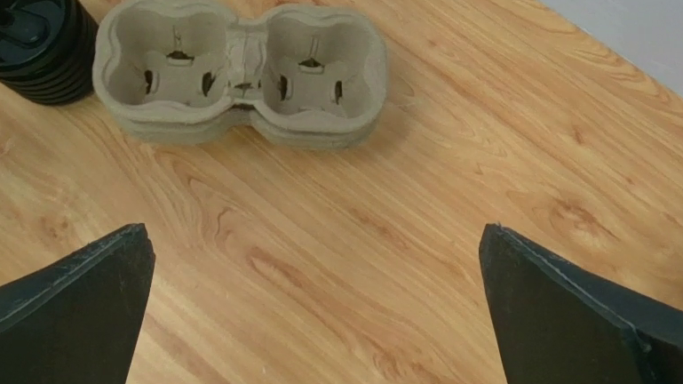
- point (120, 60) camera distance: 40.6 centimetres
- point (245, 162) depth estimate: 48.6 centimetres
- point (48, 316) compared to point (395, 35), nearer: point (48, 316)
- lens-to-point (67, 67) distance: 42.9 centimetres
